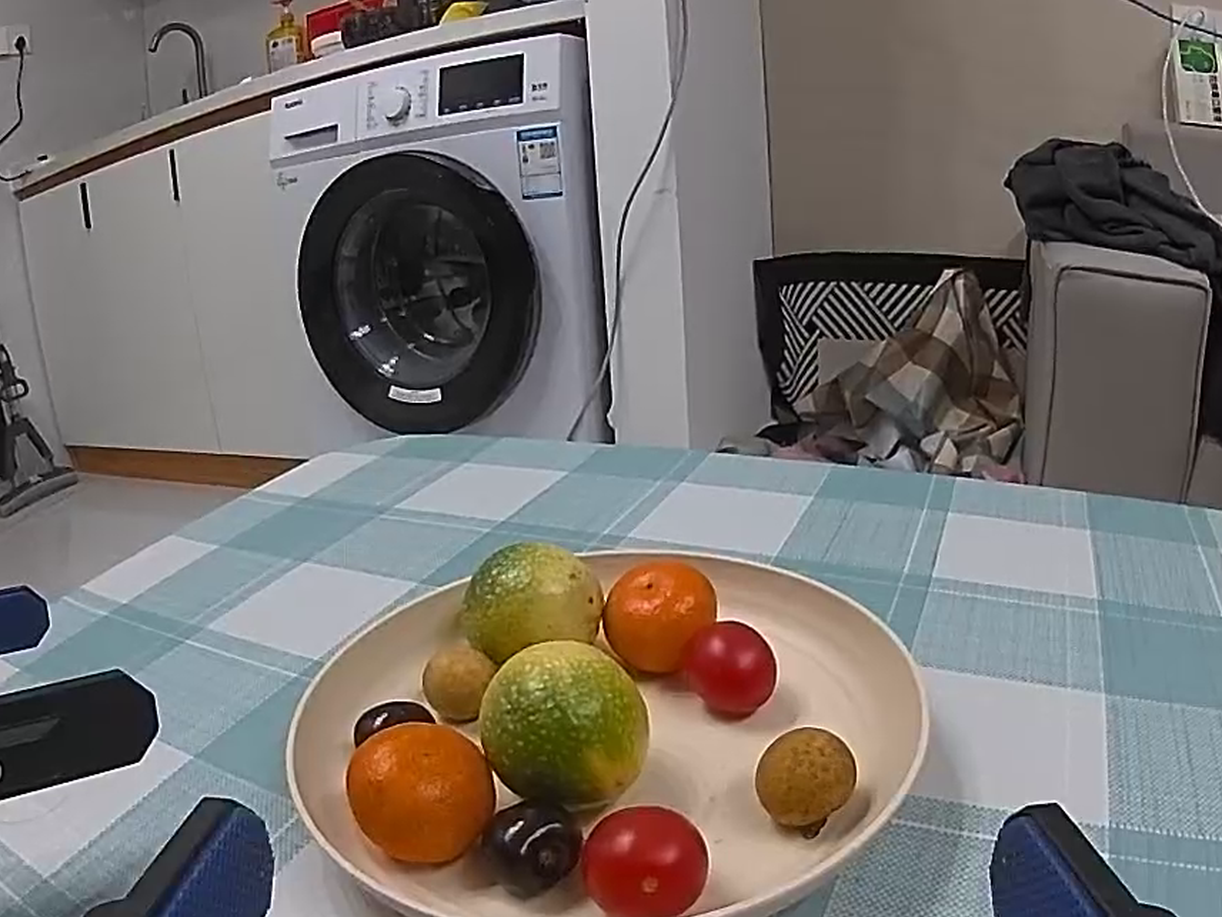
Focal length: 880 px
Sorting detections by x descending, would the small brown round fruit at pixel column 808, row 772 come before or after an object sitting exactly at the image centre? before
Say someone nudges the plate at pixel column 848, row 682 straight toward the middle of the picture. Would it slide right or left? left
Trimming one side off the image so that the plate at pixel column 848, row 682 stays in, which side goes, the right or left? left
